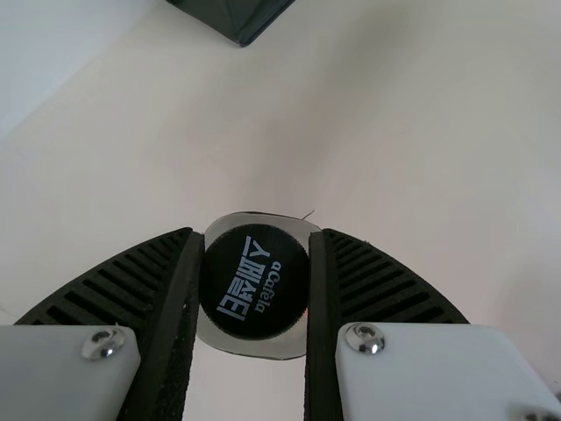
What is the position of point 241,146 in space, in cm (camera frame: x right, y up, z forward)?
(-4.0, 6.1, 35.5)

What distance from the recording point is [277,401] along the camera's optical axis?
0.916ft

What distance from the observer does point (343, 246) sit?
0.111 metres

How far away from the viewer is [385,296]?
3.47 inches

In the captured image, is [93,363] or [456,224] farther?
[456,224]

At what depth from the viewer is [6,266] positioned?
0.329 m

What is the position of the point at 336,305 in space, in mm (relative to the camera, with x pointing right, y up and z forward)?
(14, -25, 85)

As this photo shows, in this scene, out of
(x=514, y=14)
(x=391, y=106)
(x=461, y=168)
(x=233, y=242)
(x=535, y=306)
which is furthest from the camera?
(x=514, y=14)

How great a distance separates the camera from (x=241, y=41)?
0.389 meters

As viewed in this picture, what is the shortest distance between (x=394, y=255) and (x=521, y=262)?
0.112 m

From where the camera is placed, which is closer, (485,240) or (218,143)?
(485,240)

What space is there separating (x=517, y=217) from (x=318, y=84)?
0.776 feet

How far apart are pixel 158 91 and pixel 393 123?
0.852ft

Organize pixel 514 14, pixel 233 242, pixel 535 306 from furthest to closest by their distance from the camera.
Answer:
pixel 514 14
pixel 535 306
pixel 233 242

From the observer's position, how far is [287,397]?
28.0cm

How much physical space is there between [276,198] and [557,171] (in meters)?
0.274

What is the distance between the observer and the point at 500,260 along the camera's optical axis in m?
0.305

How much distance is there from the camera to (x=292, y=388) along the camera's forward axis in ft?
0.924

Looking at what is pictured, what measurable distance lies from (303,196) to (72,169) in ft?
0.805

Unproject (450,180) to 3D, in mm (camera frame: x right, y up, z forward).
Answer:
(165, 24, 331)

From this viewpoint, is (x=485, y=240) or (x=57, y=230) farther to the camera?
(x=57, y=230)

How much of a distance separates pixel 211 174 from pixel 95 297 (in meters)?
0.270

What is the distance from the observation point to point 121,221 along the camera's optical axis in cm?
33.7
